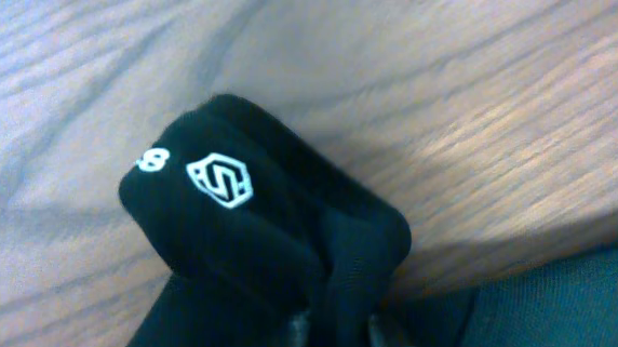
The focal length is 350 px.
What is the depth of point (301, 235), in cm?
11.6
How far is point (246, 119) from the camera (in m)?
0.129
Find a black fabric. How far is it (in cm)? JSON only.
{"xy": [274, 259], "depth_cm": 11.5}
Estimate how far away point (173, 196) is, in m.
0.118
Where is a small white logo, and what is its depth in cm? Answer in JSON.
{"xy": [152, 161], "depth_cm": 11.9}
